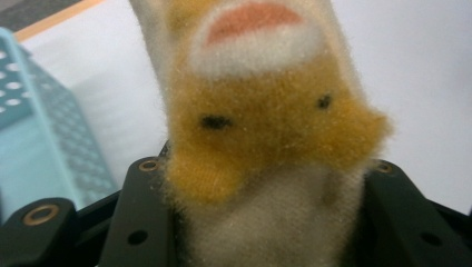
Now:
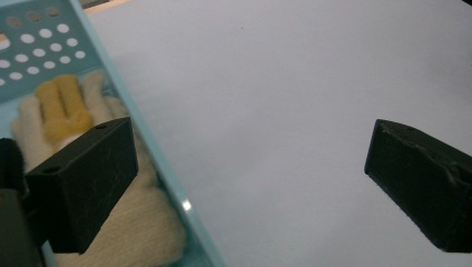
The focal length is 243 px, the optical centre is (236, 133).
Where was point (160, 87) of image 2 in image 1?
[135, 116]
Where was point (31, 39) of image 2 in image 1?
out of view
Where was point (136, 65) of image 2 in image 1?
[109, 89]
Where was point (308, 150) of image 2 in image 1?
hidden
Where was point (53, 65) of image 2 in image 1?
[18, 103]
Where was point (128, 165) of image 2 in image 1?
on the gripper
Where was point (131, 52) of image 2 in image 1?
[104, 73]
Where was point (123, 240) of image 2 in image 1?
out of view
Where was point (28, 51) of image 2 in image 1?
out of view
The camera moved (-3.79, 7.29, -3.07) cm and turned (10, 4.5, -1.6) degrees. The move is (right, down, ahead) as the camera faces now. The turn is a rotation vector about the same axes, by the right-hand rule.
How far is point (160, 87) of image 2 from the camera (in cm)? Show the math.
Match in image 1: (135, 116)
Lens distortion: small
Without the rotation = (135, 116) rotated by (-10, -4.5, 1.6) degrees = (111, 155)
Disparity in y = 155 − 87 = 68 px
Pixels from centre = 155 − 133 = 22 px
Depth = (focal length × move down − pixels from centre × move ahead) ÷ disparity = (243 × 7.29 − 22 × (-3.07)) ÷ 68 = (1771.47 − (-67.54)) ÷ 68 = 1839.01 ÷ 68 = 27.0 cm
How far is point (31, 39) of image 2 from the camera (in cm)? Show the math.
Match in image 1: out of view, so can't triangulate
Estimated depth ≈ 21.8 cm
